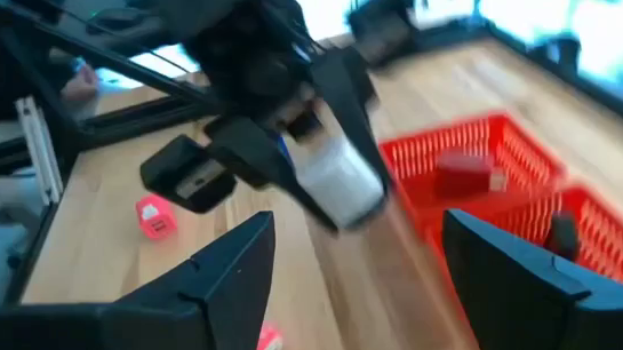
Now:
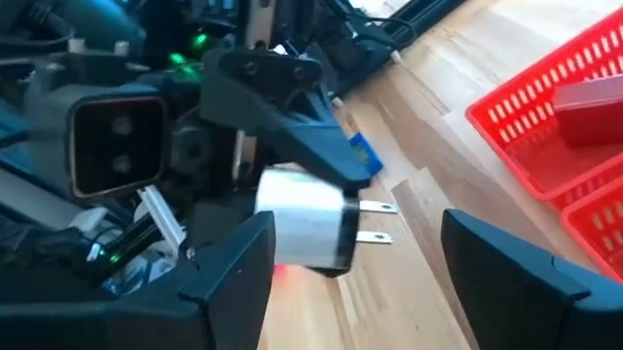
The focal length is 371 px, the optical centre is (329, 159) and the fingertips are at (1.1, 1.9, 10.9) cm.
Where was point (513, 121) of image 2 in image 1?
[407, 163]
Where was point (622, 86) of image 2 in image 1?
[479, 164]
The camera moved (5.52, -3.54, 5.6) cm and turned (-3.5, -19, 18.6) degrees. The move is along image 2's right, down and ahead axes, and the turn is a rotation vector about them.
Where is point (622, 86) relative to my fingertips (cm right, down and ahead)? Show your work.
Same point in image 1: (479, 164)
Lens distortion: small, but the shift is too small to rely on once the turn is undone
Estimated depth ≈ 25.5 cm
Right of the camera ≈ 20.4 cm
Down from the camera ≈ -5.1 cm
Offset = (right, down, depth) - fingertips = (20.4, -5.1, 25.5) - (1.1, 1.9, 10.9) = (19.3, -7.0, 14.6) cm
If I closed now, would that point be between the fingertips? no
